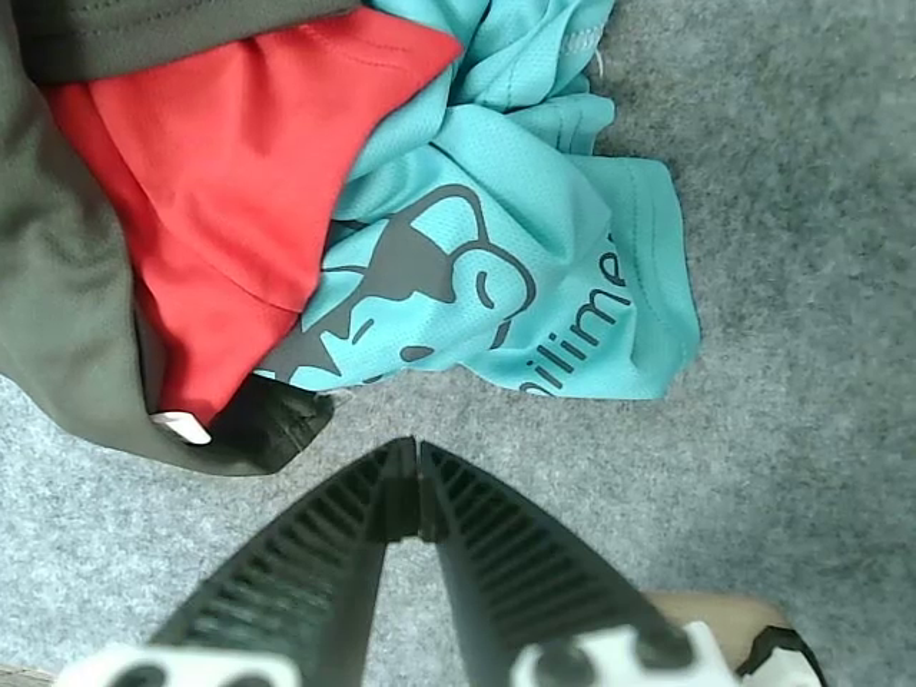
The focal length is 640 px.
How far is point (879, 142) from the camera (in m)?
0.209
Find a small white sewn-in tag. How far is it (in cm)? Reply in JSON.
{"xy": [179, 422], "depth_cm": 19.1}
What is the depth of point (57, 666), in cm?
28.1
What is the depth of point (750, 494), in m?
0.234
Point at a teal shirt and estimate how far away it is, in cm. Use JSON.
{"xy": [507, 254], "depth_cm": 17.8}
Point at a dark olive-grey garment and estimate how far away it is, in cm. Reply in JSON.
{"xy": [72, 329], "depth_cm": 18.1}
